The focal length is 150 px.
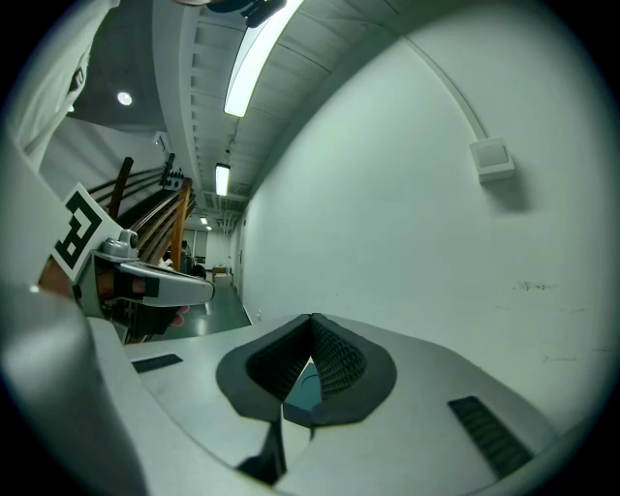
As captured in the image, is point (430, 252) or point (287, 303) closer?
point (430, 252)

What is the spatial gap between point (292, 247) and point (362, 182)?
2.034 ft

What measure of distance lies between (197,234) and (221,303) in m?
2.57

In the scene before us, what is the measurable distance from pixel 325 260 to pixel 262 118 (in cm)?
170.0

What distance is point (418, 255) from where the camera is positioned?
33.9cm

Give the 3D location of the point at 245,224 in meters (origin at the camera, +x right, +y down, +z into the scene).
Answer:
(-1.442, -0.460, 3.067)

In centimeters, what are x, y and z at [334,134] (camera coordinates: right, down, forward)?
(12.7, -60.0, 68.1)

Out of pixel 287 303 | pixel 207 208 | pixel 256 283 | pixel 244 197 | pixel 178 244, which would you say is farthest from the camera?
pixel 207 208

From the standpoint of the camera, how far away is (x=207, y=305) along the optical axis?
2.52 meters

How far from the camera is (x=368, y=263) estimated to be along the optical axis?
1.554 ft

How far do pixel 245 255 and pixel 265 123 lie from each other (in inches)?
88.82

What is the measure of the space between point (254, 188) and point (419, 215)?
286.4cm

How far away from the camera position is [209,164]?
210.6cm

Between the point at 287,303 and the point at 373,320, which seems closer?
the point at 373,320

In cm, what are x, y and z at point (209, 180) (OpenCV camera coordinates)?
(-223.1, -142.1, 271.8)

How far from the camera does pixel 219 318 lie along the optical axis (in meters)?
2.13

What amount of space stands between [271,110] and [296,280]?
1.67 meters

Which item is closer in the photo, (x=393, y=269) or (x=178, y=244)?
(x=393, y=269)

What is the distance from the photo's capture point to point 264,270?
1.50 meters

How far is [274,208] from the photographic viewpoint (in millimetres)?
1401

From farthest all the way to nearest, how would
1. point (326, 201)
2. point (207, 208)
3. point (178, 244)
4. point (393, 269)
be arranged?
point (207, 208)
point (178, 244)
point (326, 201)
point (393, 269)

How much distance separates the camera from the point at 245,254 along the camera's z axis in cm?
274.8

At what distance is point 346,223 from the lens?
57.7 cm
